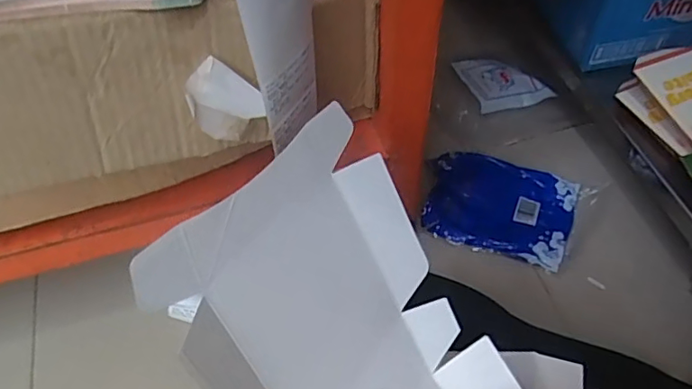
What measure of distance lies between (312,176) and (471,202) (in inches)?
18.15

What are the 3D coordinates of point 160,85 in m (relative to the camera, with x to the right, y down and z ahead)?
(-0.123, -0.072, 0.364)

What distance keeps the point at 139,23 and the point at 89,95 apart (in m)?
0.058

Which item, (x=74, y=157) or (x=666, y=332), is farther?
(x=666, y=332)

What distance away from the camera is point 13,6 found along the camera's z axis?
0.310 metres

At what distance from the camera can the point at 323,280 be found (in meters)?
0.325

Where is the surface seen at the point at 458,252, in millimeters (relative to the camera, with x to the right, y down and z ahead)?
(142, 74, 696)

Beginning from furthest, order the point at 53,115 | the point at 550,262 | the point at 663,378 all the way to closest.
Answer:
the point at 550,262 > the point at 663,378 > the point at 53,115

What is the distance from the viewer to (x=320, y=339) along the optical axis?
0.321 metres

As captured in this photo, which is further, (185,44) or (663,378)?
(663,378)

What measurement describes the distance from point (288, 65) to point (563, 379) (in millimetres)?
307

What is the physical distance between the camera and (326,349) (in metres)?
0.322

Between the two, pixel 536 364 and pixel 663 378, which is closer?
pixel 536 364

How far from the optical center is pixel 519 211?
724 millimetres

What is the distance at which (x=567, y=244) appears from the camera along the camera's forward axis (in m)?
0.700

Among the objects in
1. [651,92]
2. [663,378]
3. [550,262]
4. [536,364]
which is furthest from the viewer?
[550,262]

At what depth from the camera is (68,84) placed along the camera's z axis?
339mm

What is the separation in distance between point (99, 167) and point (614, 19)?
590 mm

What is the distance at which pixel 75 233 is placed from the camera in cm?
50.3

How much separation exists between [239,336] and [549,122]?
670mm

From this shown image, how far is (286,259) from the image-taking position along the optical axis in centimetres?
30.6

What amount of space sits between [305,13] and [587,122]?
58.9 centimetres

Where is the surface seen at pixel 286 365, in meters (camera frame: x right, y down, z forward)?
(-0.032, 0.092, 0.294)
